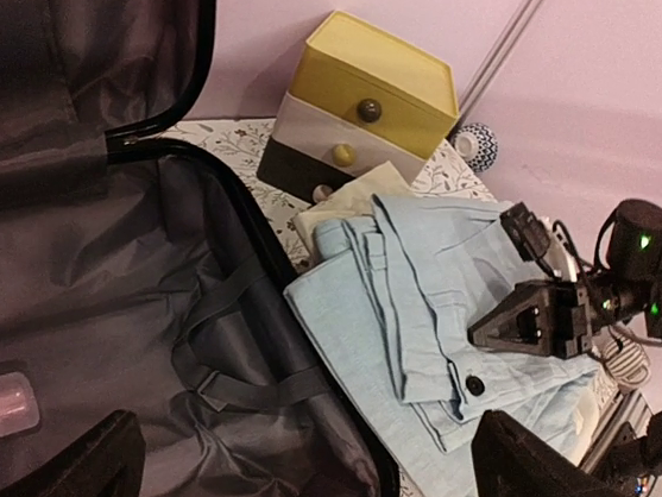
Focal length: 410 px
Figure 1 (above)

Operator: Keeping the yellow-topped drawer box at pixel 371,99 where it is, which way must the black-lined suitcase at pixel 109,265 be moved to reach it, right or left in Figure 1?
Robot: Right.
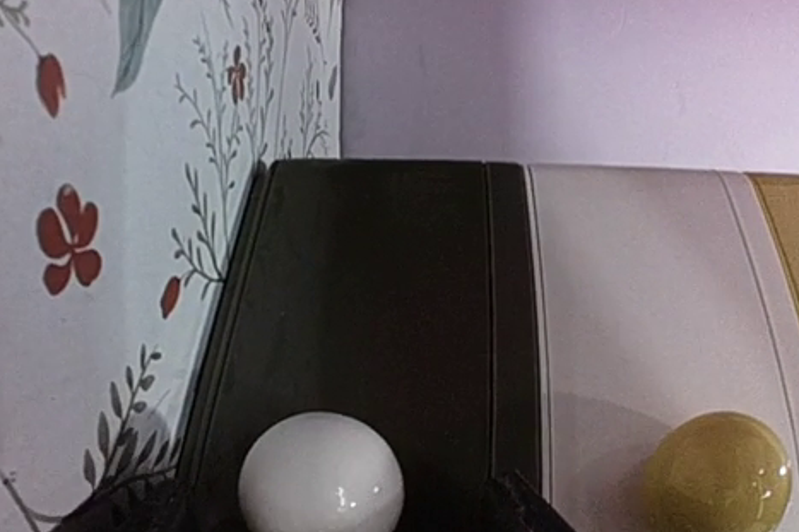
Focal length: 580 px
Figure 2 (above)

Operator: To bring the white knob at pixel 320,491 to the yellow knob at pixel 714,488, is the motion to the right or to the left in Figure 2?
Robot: Right.
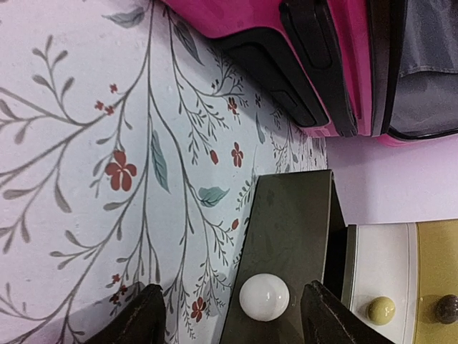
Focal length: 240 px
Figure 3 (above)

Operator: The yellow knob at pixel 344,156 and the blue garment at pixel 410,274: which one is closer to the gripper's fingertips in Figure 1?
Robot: The blue garment.
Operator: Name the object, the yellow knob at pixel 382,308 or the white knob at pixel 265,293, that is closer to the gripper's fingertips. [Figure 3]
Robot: The white knob.
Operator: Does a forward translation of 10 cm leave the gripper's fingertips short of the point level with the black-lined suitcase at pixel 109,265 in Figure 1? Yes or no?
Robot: Yes.
